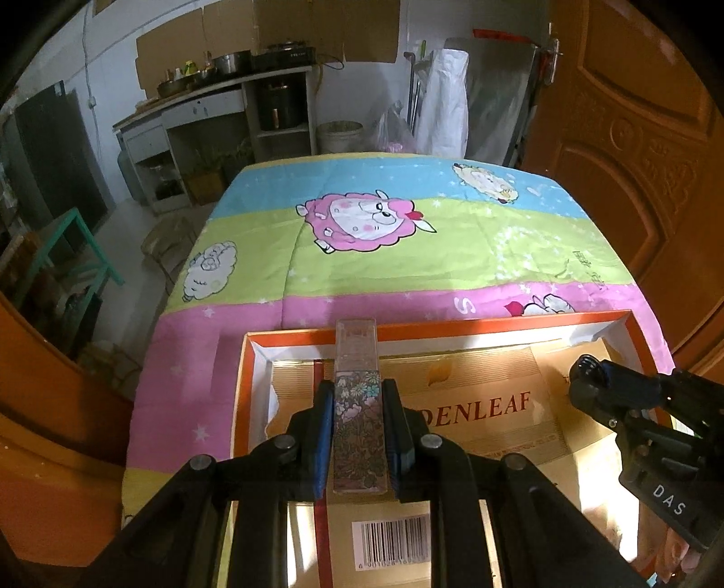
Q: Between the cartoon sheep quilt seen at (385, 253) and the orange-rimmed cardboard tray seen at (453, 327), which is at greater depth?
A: The cartoon sheep quilt.
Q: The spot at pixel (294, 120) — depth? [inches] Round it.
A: About 48 in.
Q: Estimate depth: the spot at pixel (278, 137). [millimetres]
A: About 1261 mm.
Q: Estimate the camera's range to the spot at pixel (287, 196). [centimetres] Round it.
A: About 29 cm.
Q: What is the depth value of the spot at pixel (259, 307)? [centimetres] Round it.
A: About 20 cm.
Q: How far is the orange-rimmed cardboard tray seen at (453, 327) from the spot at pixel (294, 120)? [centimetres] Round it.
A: About 155 cm.
